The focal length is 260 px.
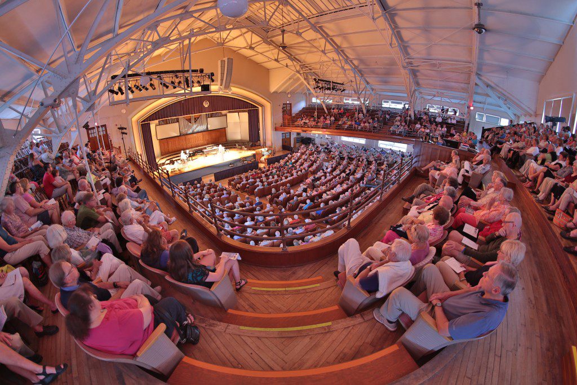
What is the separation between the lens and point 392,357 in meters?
2.09

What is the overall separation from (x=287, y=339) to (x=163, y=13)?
6.83 meters

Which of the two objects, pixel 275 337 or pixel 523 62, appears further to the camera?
pixel 523 62

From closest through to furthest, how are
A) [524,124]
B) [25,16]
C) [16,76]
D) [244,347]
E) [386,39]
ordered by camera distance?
1. [244,347]
2. [25,16]
3. [16,76]
4. [524,124]
5. [386,39]

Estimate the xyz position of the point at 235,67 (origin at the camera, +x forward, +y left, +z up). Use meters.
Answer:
(19.44, 4.05, 9.47)

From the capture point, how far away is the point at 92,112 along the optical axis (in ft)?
22.7

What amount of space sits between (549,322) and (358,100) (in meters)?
25.0

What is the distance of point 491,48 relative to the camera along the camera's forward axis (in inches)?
400

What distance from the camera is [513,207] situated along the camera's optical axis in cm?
321

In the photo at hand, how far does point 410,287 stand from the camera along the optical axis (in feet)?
9.01

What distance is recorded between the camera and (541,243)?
368 cm

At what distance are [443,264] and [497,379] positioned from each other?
989 millimetres

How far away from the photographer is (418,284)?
2.63 metres

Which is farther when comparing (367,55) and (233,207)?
(367,55)

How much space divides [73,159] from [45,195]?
2.75m

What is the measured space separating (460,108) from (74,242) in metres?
22.8

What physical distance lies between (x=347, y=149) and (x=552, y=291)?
21435 mm

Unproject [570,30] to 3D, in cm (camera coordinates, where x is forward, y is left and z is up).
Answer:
(745, -823, 473)

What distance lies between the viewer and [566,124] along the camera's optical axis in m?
8.48

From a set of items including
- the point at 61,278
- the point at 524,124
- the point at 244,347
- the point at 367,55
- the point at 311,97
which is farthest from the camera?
the point at 311,97

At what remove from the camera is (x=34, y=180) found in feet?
19.6

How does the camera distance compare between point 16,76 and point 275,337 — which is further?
point 16,76

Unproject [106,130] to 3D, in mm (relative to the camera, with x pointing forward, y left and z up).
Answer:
(14344, 10203, 3480)
